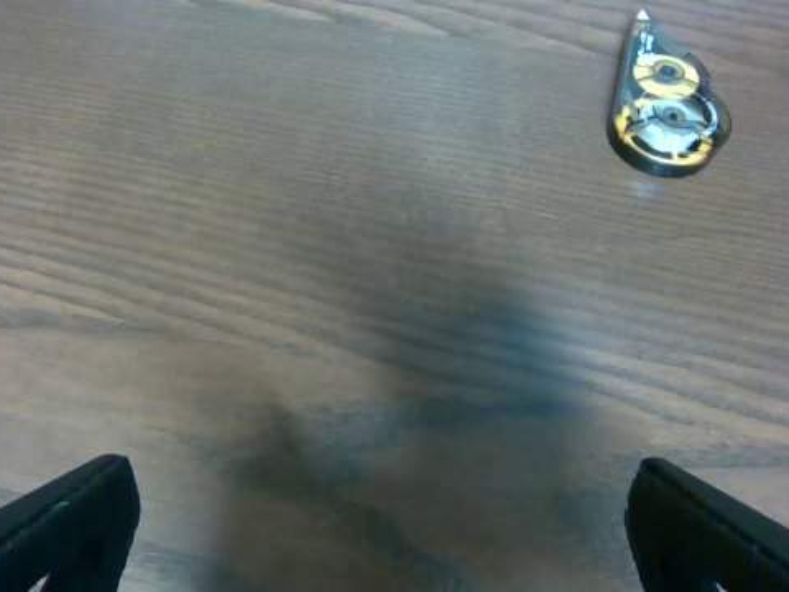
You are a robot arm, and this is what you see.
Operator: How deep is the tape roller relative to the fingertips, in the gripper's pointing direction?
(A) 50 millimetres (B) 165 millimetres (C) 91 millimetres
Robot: (B) 165 millimetres
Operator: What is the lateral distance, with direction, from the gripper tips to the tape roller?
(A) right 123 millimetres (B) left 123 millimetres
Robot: (A) right 123 millimetres
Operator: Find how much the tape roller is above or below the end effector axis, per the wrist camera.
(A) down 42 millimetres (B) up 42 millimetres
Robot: (B) up 42 millimetres
